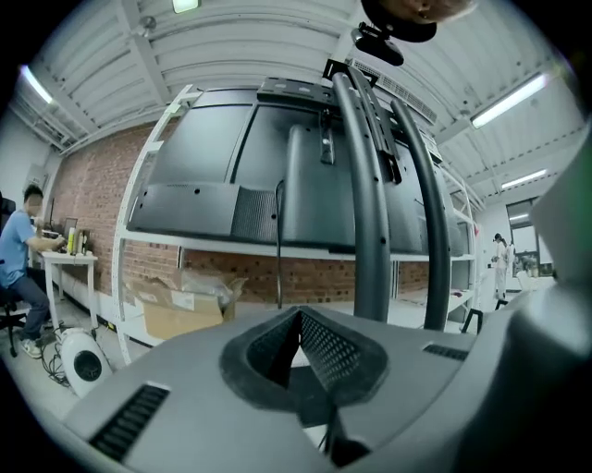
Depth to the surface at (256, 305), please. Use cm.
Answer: 99.8 cm
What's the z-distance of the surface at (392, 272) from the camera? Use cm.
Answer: 126.0 cm
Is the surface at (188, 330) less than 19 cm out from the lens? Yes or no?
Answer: no
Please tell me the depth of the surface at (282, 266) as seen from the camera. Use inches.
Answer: 44.6 in
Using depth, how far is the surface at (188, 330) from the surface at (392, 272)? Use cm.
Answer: 163.7 cm
